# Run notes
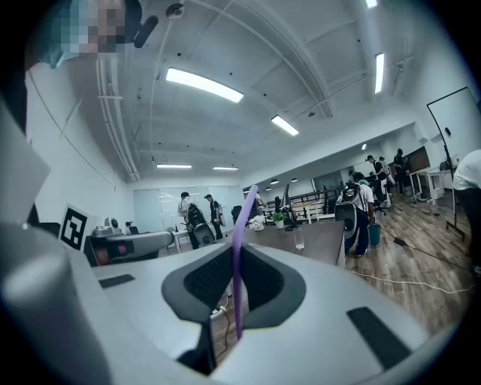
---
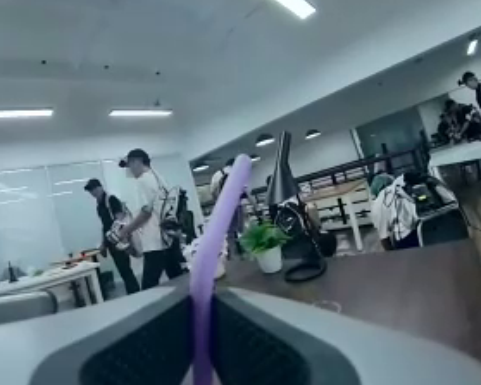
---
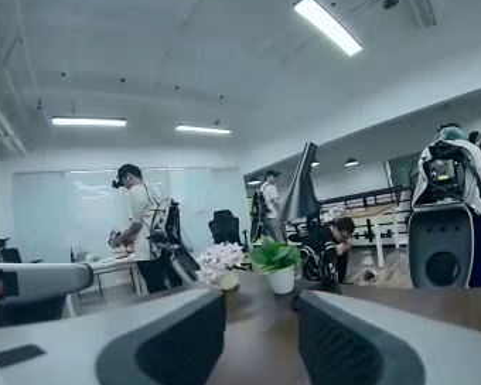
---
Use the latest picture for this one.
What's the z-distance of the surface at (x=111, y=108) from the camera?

~402 centimeters

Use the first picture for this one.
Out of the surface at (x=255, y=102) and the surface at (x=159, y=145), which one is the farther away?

The surface at (x=159, y=145)

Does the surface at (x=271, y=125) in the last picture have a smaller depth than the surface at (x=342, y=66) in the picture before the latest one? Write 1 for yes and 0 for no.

0

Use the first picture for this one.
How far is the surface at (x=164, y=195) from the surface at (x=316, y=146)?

~606 centimeters

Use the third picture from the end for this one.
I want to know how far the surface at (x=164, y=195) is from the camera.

~412 centimeters

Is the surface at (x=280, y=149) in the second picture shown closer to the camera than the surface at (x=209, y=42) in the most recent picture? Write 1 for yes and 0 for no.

1

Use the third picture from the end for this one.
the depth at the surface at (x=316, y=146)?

~344 centimeters

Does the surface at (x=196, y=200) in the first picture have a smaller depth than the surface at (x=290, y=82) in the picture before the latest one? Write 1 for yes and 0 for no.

0

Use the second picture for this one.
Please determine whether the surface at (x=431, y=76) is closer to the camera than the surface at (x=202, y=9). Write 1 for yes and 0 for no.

0

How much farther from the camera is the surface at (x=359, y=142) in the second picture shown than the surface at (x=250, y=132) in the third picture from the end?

165 centimeters

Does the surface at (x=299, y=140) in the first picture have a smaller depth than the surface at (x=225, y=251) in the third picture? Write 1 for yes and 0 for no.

0

